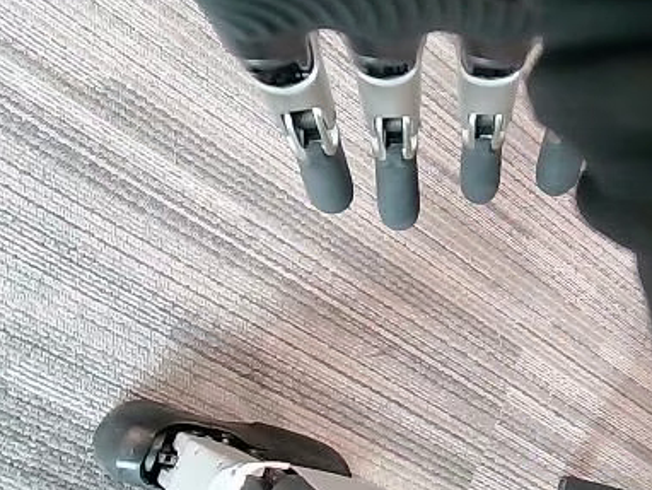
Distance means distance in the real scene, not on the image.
point (485, 289)–point (168, 70) distance: 14 inches.
point (483, 103)–point (137, 284) distance: 15 inches.
point (335, 9)–point (459, 422) distance: 18 inches.
point (239, 197) z distance from camera: 19 inches.
farther of point (459, 422) and point (483, 103): Point (459, 422).
distance camera to point (137, 284): 18 inches.
